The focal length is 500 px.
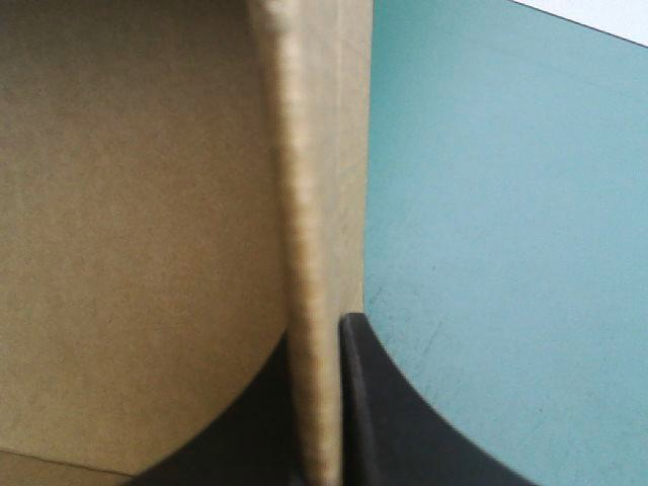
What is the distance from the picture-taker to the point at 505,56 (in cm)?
40.5

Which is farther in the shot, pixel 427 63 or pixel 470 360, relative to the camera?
pixel 427 63

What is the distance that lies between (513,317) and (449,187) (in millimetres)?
101

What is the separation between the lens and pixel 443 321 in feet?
1.114

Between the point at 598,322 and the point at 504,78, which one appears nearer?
the point at 598,322

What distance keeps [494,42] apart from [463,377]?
0.869ft

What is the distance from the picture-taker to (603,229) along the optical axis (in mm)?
355

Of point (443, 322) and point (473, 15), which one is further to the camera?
point (473, 15)

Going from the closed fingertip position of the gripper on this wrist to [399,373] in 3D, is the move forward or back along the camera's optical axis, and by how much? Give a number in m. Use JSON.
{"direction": "back", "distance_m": 0.031}

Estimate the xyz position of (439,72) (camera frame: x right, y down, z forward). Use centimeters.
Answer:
(9.4, -11.8, 40.3)

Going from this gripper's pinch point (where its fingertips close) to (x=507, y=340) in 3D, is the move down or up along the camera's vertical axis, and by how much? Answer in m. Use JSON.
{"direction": "down", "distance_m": 0.048}

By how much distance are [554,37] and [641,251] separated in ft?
0.598

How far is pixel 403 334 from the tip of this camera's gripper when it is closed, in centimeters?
22.7

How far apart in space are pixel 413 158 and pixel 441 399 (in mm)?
172

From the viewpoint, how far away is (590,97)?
0.389 metres

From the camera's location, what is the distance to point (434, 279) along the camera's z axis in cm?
34.9

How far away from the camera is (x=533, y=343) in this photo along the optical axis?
0.333 meters

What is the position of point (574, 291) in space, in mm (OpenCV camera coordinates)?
(171, 49, 342)

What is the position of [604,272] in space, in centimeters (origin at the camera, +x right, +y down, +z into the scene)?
(19.3, 3.6, 34.5)

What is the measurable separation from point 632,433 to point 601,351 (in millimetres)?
51

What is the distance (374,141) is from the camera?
38.6 centimetres

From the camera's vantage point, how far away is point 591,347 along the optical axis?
330 mm

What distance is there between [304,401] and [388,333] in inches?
10.62

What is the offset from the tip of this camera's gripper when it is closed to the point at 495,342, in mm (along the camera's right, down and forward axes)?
(113, 50, 211)

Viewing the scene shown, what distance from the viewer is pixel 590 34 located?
408mm
